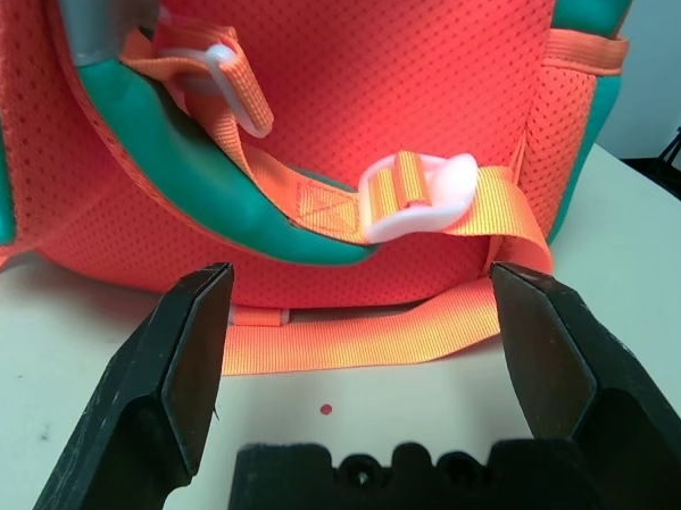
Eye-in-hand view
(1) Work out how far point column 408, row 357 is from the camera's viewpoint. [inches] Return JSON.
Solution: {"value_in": 7.3}
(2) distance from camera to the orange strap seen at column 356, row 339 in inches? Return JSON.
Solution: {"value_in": 7.5}
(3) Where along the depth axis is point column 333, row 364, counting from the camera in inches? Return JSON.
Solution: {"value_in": 7.1}
